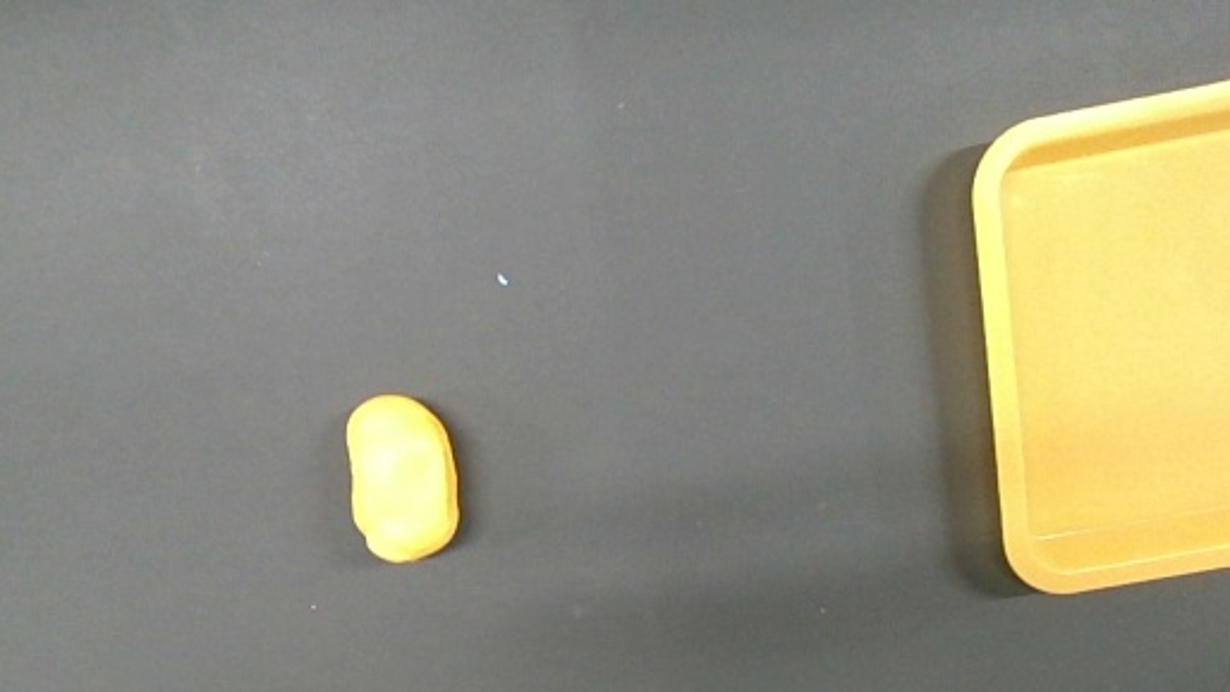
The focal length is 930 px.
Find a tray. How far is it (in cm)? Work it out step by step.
Position in the image: (1111, 209)
Opposite edges: (1110, 106), (1110, 585)
Apparent span = 585 - 106 = 479 px
Real span ≈ 26.3 cm
Distance from the camera = focal length · real span / apparent span = 930 · 26.3 / 479 = 51.1 cm
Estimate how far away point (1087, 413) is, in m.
0.53
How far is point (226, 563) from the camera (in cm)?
56.2
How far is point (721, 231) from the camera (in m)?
0.52
